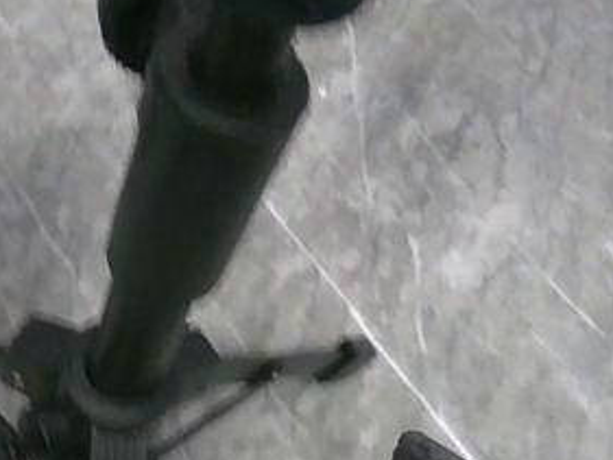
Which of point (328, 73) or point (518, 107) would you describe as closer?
point (328, 73)

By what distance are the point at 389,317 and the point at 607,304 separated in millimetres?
86

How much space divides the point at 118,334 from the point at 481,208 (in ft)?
0.745

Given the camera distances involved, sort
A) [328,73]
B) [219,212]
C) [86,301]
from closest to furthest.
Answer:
[219,212]
[86,301]
[328,73]

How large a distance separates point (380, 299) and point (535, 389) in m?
0.058

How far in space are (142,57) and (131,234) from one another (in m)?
0.023

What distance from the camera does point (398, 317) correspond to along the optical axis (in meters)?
0.311

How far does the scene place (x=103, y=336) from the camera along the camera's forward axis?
0.495ft

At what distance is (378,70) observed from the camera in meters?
0.378

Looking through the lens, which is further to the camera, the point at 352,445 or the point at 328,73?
the point at 328,73

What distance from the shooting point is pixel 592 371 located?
12.80 inches

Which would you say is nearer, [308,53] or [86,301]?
[86,301]

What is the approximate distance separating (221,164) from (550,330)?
242 millimetres

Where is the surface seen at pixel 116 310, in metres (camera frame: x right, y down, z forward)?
(-0.029, 0.012, 0.141)

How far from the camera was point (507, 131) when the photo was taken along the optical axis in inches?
15.02

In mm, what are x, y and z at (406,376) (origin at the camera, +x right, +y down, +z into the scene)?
(31, 46, 299)

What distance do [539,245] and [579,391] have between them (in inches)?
2.28

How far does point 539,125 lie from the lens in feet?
1.280

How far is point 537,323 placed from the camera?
1.082ft

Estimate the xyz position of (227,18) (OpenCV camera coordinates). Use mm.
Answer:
(-8, -22, 100)

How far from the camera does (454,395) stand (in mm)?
300

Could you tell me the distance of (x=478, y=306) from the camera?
0.326 metres

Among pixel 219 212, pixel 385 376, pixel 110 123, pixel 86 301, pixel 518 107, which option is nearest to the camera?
pixel 219 212
